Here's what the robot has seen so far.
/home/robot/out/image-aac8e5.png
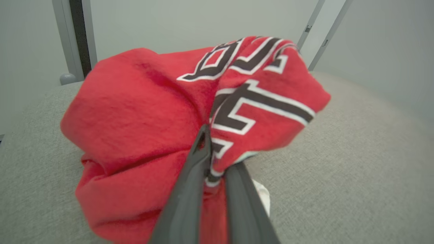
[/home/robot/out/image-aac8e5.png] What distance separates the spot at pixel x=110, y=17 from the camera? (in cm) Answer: 42.5 centimetres
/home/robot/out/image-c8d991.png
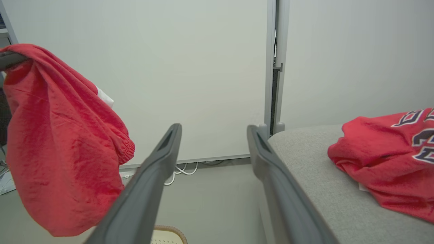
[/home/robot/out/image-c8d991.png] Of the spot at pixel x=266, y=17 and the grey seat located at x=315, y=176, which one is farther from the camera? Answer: the spot at pixel x=266, y=17
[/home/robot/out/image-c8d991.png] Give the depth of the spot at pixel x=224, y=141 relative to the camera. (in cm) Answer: 79.6 centimetres
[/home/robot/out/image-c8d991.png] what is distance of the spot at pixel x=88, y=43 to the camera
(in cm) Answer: 60.5 centimetres
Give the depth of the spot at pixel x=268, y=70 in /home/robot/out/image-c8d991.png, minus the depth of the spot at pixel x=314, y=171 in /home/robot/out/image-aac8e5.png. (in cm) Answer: 49.0 centimetres
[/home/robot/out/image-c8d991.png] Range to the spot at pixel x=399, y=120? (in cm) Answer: 24.4 centimetres
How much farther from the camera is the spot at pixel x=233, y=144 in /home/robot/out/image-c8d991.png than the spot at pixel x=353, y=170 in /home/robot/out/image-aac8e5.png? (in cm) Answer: 61.4 centimetres
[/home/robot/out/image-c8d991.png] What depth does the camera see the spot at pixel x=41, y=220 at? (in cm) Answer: 18.7 centimetres
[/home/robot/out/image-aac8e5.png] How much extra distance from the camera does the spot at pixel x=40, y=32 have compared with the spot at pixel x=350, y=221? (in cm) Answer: 22.1 centimetres
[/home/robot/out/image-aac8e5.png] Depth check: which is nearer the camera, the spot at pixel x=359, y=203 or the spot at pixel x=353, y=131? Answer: the spot at pixel x=359, y=203
